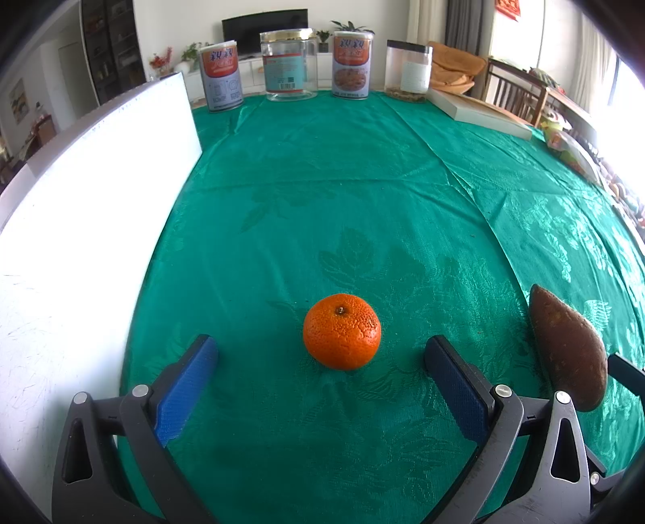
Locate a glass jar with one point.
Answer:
(288, 65)

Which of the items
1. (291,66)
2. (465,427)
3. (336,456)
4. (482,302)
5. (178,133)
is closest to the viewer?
(465,427)

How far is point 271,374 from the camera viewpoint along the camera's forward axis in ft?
0.353

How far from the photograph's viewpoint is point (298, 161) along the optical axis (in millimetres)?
213

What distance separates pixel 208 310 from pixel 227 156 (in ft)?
0.567

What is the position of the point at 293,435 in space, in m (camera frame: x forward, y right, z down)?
(0.090, -0.011, 0.073)

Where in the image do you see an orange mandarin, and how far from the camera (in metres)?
[342, 331], 0.093 metres

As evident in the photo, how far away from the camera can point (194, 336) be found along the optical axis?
117 mm

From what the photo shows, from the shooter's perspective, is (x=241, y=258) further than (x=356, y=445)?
Yes

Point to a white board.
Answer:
[80, 210]

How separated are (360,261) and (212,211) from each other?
4.56 inches

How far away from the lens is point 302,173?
0.656 ft

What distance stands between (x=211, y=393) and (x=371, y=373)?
0.254 ft

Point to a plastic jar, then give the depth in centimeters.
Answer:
(407,69), 31.0 centimeters

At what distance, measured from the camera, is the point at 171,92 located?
14.6 centimetres

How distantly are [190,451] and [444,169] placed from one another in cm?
28.9

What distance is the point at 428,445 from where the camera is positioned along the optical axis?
0.275 feet

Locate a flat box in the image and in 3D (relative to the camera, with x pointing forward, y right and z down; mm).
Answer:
(480, 113), at (301, 276, -264)

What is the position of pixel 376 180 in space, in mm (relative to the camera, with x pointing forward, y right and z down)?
(194, 47, -72)

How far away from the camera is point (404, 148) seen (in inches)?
9.16

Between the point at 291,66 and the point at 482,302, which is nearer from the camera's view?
the point at 482,302

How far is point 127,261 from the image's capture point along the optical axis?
0.120m

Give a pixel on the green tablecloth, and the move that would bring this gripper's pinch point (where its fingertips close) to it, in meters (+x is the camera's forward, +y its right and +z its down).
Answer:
(323, 202), offset (0.046, 0.003, -0.082)
